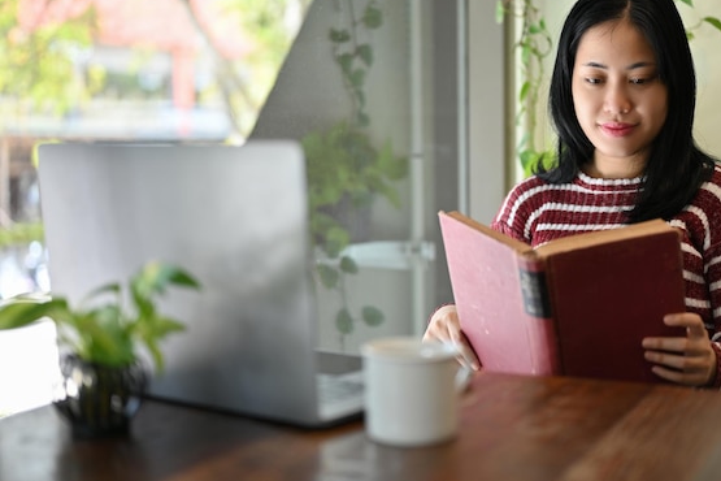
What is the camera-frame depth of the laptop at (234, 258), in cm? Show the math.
Opposite edges: (41, 147), (362, 407)
Real span across the view: about 38.1 cm
Apparent span = sqrt((362 - 41)^2 + (407 - 147)^2) = 413 px
Focal length: about 1000 px
Depth = focal length * real span / apparent span = 1000 * 38.1 / 413 = 92.3 cm
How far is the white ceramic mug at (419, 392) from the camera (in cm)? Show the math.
Opposite edges: (411, 337), (411, 447)
Real span across the view: about 9.1 cm
Apparent span = 447 - 337 = 110 px
Depth = focal length * real span / apparent span = 1000 * 9.1 / 110 = 82.7 cm
